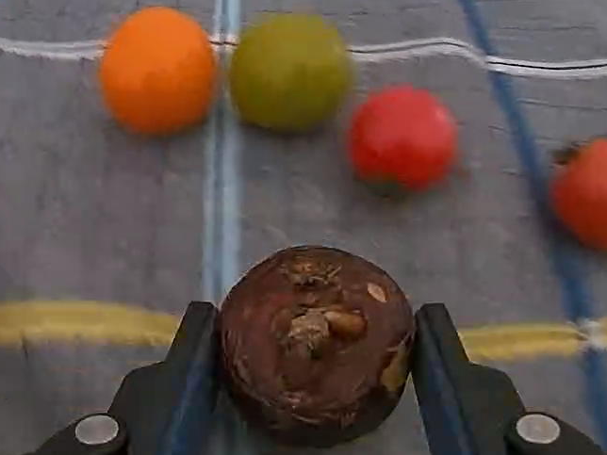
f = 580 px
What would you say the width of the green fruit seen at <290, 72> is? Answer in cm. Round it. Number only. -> 4
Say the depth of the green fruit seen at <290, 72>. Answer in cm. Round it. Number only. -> 16
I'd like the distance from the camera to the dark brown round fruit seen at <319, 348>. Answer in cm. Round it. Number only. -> 10
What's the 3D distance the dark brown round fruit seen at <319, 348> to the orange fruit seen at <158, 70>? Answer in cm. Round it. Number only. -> 10
